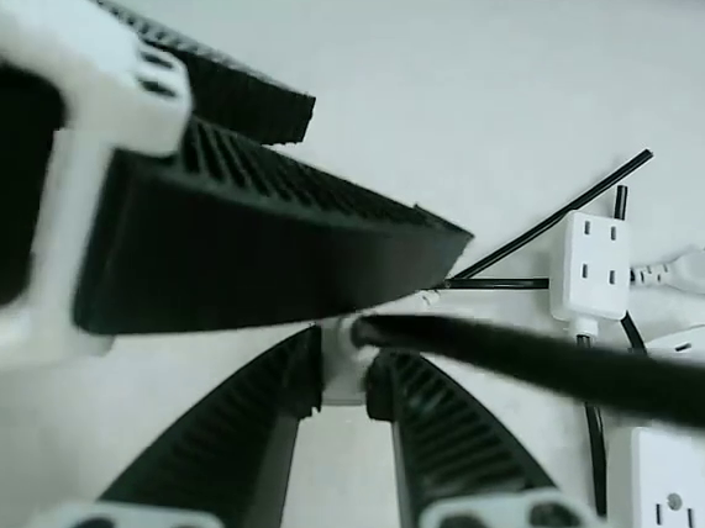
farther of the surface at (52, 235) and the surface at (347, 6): The surface at (347, 6).
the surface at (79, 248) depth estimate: 3 inches.
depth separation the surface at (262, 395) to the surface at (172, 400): 7 inches.
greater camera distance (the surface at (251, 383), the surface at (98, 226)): The surface at (251, 383).
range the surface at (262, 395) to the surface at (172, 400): 7 inches.
